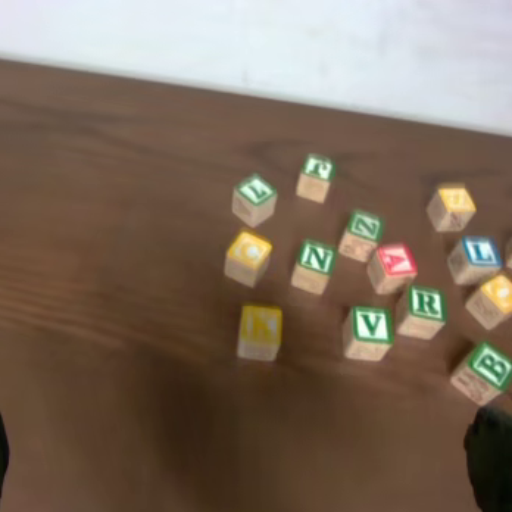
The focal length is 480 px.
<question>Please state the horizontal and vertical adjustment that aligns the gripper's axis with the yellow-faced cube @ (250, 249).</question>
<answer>right by 0.015 m / down by 0.093 m</answer>
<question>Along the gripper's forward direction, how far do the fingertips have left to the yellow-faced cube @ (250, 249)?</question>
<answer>0.297 m</answer>
